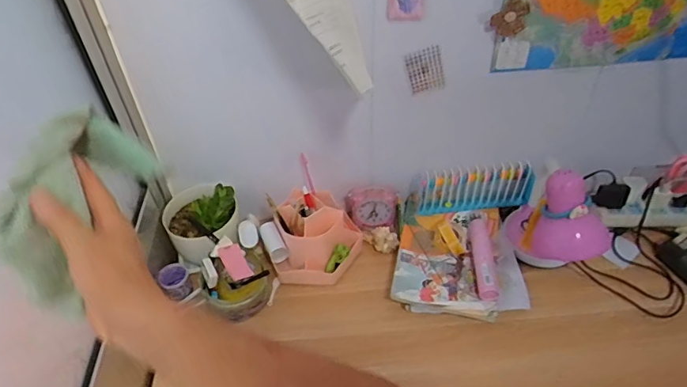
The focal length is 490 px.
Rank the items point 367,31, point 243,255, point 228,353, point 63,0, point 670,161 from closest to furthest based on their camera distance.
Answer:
point 228,353 < point 63,0 < point 367,31 < point 243,255 < point 670,161

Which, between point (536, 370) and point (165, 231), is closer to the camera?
point (536, 370)

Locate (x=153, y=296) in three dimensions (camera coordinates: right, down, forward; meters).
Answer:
(-0.141, 0.077, 0.363)

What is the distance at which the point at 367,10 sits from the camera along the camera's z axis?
2.433 feet

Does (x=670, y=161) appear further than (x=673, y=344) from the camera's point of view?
Yes

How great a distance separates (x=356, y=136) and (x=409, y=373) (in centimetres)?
41.6

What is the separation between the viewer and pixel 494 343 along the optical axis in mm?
826

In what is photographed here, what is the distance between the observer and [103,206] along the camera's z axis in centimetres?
38.5

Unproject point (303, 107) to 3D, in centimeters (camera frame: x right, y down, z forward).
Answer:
(-7.0, -15.0, 84.8)

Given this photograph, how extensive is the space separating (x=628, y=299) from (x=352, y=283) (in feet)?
1.635

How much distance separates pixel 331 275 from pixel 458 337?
247 millimetres

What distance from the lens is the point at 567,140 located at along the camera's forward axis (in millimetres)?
1134

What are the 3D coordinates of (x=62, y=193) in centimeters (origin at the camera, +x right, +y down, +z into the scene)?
(-21.2, 0.0, 36.8)

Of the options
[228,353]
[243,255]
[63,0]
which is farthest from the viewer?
[243,255]

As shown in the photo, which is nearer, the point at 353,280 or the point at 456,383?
the point at 456,383

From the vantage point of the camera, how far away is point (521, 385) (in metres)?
0.809

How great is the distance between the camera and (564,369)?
2.669 ft

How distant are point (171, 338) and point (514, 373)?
2.111ft

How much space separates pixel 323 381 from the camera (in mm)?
381

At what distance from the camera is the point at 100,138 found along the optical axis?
73.6cm

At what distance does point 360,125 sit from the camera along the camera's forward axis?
34.03 inches

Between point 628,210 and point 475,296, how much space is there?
39.0cm

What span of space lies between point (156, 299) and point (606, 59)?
31.97 inches
